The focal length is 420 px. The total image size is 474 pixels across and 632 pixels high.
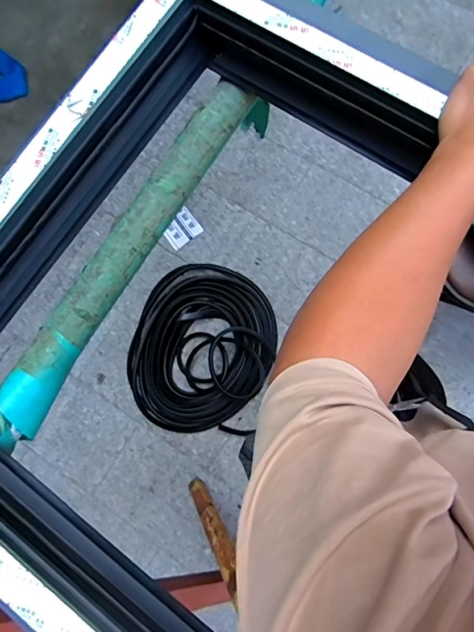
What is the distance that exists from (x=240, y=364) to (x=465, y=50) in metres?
1.504

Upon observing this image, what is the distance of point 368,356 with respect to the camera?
0.293 meters

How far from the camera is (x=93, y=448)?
1484mm

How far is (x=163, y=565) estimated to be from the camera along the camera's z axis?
1.387 m

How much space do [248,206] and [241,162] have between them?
177 millimetres

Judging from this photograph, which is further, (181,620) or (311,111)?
(311,111)

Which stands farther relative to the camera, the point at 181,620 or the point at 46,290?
the point at 46,290

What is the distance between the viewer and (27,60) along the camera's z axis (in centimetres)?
172.3

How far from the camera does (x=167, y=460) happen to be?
145.8 centimetres

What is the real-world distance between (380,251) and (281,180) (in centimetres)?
137.6

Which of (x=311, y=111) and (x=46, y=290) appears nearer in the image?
(x=311, y=111)

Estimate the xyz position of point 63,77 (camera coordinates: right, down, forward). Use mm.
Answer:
(-710, -976, 1732)

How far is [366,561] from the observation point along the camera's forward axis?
167 mm

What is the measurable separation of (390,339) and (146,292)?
134.8cm

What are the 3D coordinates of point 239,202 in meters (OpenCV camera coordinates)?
(0.010, -0.430, 1.605)

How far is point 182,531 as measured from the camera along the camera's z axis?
1.400m

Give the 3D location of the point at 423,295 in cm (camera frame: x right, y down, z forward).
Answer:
(13.6, -1.5, 30.9)

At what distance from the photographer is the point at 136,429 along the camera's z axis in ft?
4.881

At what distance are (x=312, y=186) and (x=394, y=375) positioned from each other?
1.393 m

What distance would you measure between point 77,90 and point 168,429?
1192mm

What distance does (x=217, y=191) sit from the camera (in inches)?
63.70

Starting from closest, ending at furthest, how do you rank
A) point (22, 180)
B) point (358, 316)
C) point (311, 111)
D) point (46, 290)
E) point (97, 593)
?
point (358, 316) → point (97, 593) → point (22, 180) → point (311, 111) → point (46, 290)

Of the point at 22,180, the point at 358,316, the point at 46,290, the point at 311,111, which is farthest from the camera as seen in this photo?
the point at 46,290
